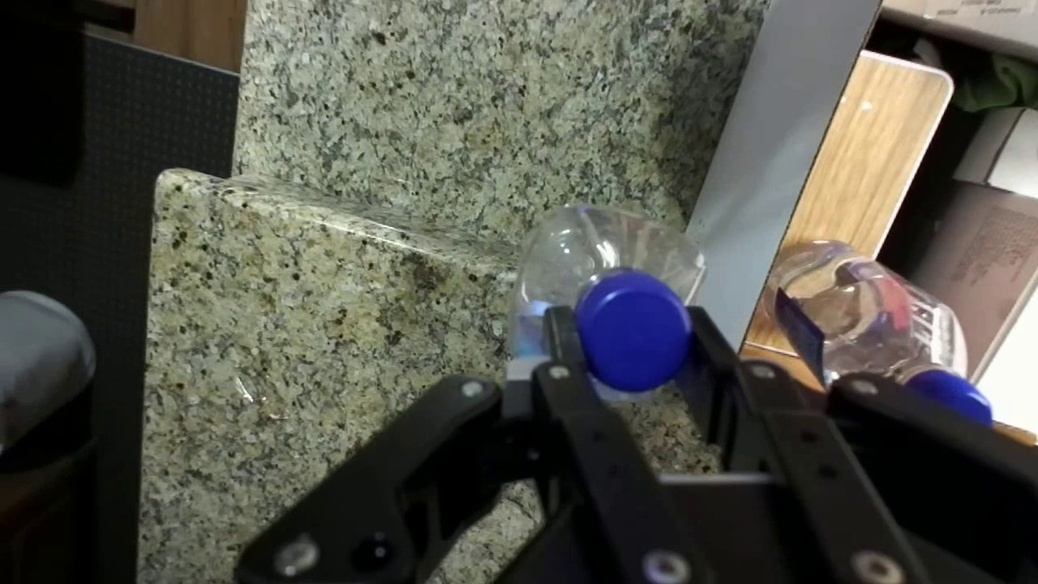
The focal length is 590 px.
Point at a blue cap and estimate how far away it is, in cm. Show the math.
Position in the image: (634, 341)
Edge pixels: (618, 268), (652, 390)
Size in the image = sqrt((652 - 618)**2 + (390 - 268)**2) = 127 px
True size ~ 3.3 cm
Depth = focal length * true size / size in the image = 590 * 3.3 / 127 = 15.3 cm
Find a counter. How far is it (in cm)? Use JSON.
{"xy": [324, 341], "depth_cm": 52.9}
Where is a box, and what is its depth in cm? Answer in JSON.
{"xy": [770, 153], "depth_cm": 38.3}
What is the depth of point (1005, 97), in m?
0.387
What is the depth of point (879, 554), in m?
0.072
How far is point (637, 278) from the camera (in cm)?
15.7
